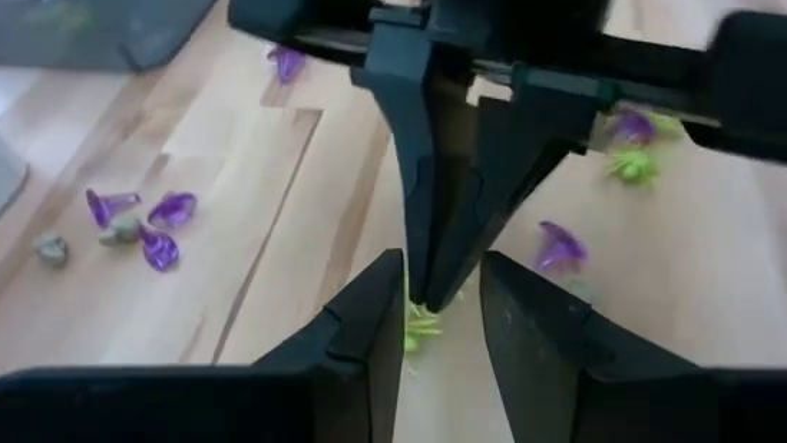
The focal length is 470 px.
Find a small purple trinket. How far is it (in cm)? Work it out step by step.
Pixel: (172, 212)
Edge pixels: (157, 228), (190, 192)
Span in pixels = √((190 − 157)² + (228 − 192)²) = 49 px
True span ≈ 2.4 cm
Depth = focal length × true span / span in pixels = 470 × 2.4 / 49 = 23.0 cm
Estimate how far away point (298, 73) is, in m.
0.296
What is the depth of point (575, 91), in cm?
11.9
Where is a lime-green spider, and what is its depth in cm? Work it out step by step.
Pixel: (634, 168)
Edge pixels: (612, 162), (658, 169)
Span in pixels = √((658 − 612)² + (169 − 162)²) = 47 px
True span ≈ 2.2 cm
Depth = focal length × true span / span in pixels = 470 × 2.2 / 47 = 22.0 cm
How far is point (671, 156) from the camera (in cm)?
22.7
